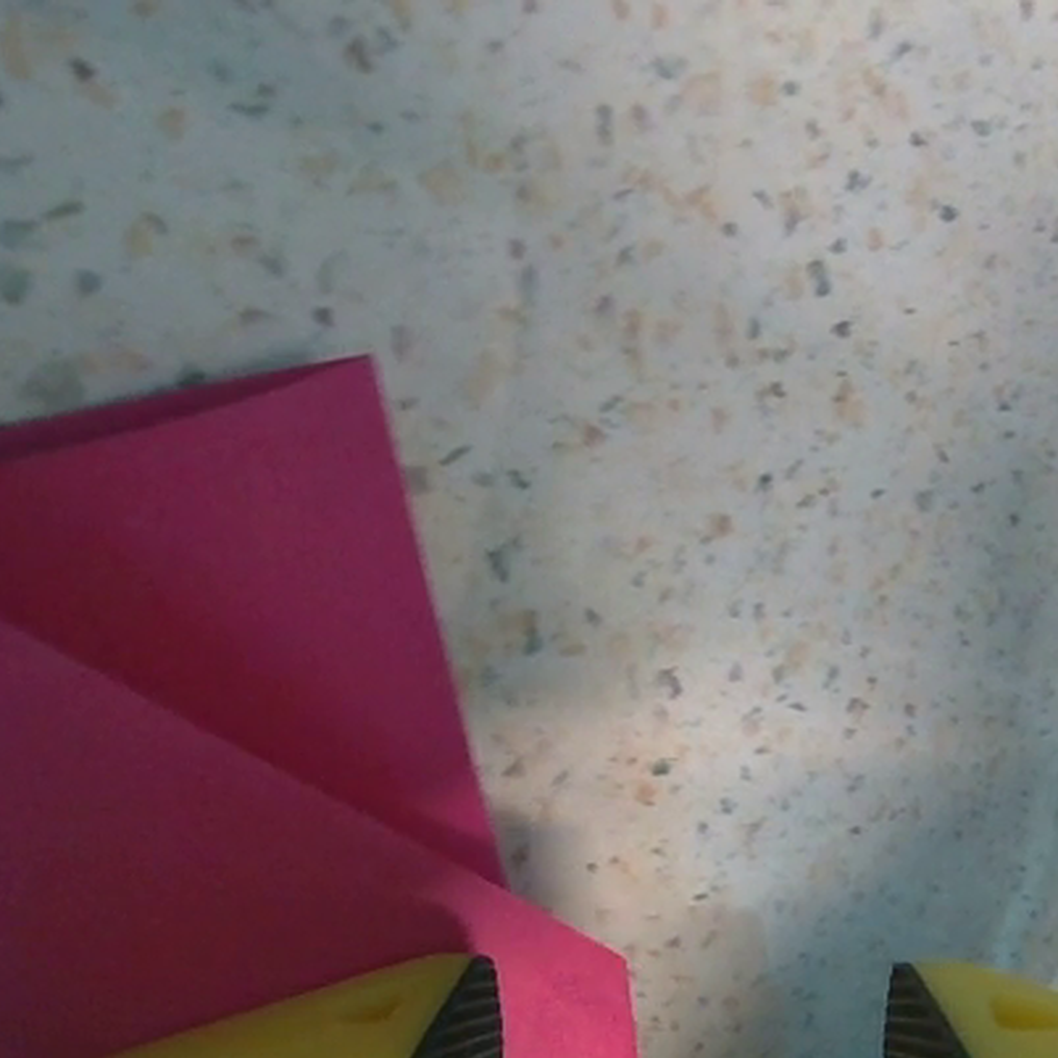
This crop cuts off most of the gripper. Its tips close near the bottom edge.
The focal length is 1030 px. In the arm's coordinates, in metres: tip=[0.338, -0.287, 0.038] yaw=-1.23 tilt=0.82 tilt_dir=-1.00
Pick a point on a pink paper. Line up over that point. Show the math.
Pink paper: at (209, 540)
Spot straight below the gripper: (575, 932)
Error right in the picture ≈ -0.028 m
Error up in the picture ≈ 0.044 m
Picture right, in the arm's axes = (cos(yaw), sin(yaw)) = (cos(-1.23), sin(-1.23)) = (0.334, -0.942)
Picture up, in the arm's axes = (-sin(yaw), cos(yaw)) = (0.942, 0.334)
Move = error right × picture right + error up × picture up = -0.028 × (0.334, -0.942) + 0.044 × (0.942, 0.334) = (0.032, 0.041) m
Goal = tip + move = (0.338, -0.287) + (0.032, 0.041) = (0.370, -0.246) m
Length of the move = √(0.032² + 0.041²) = 0.052 m
Lined up before the move (within 0.02 m)? 0.052 ≥ 0.02, so no
